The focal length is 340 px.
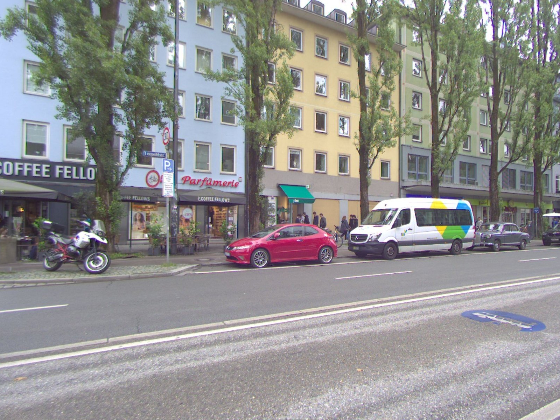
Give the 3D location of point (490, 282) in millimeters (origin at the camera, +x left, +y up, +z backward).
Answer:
(-4412, -1469, -6998)

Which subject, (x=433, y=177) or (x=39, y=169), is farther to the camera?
(x=433, y=177)

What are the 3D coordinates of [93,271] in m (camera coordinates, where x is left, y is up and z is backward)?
(4.96, -1.59, -9.45)

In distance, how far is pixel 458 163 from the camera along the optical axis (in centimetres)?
3650

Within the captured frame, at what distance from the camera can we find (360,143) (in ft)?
67.1

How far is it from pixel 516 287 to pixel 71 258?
10.8 m

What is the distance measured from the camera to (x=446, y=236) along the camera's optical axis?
15693mm

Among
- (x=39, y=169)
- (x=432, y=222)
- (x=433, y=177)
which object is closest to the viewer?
(x=432, y=222)

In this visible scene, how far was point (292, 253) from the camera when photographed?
12023 millimetres

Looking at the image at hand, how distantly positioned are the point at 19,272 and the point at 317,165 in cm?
2057

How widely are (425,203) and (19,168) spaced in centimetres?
1966

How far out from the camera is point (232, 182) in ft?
75.3

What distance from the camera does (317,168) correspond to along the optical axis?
85.9 feet

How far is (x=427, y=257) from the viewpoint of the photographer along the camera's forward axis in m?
13.5

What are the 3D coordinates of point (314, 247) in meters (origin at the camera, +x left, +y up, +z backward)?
(-1.25, -1.31, -12.42)

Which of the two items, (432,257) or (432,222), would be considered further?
(432,222)

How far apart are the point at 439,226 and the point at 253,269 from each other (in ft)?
31.2

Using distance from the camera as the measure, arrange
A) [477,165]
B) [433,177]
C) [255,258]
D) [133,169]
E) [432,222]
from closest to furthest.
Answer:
[255,258]
[432,222]
[133,169]
[433,177]
[477,165]

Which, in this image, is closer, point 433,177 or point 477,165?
point 433,177

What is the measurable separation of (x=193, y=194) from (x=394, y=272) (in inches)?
380

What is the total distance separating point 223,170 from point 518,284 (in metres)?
18.5

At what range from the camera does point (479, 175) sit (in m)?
35.4

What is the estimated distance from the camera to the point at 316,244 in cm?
1243
